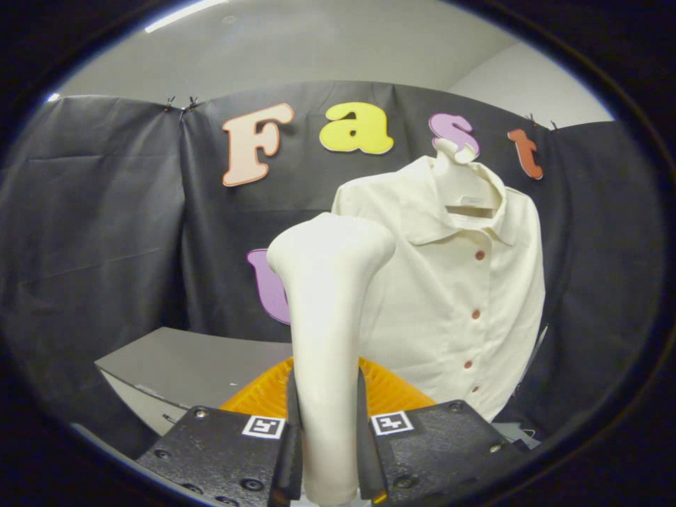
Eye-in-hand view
How far away does the grey table at column 189, row 365 sit from the point where this was shot in inches? Return JSON.
Answer: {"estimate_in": 13.9}
What is the distance between the camera and the cream button-front shirt at column 472, row 281 in inches? Return JSON.
Answer: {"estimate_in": 11.1}
Hey, which is nearer the camera, pixel column 338, row 381 or pixel column 445, row 326? Return JSON.
Answer: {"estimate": "pixel column 338, row 381"}
Estimate how far from the lens pixel column 434, row 279 is. Use inches. Return JSON.
Answer: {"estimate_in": 11.2}
